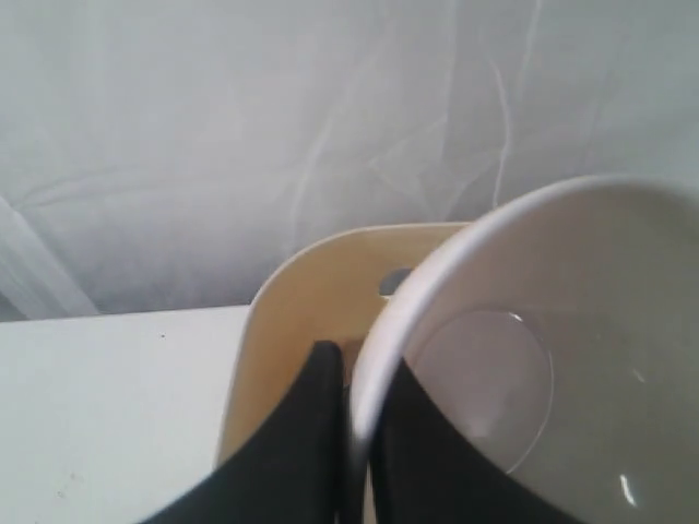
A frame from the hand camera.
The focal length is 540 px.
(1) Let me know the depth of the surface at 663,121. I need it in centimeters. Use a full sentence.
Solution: From the lens, the surface at 663,121 is about 33.2 centimeters away.
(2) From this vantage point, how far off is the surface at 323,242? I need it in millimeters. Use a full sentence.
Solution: The surface at 323,242 appears at a camera distance of 221 millimeters.
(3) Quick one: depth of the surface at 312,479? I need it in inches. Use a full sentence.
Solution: The surface at 312,479 appears at a camera distance of 2.7 inches.
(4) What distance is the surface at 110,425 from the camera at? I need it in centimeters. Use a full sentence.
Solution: In this image, the depth of the surface at 110,425 is roughly 31.7 centimeters.
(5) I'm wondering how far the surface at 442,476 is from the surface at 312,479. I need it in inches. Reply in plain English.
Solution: Straight-line distance, the surface at 312,479 to the surface at 442,476: 0.6 inches.
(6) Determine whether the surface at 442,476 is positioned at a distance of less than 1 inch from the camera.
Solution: Nope
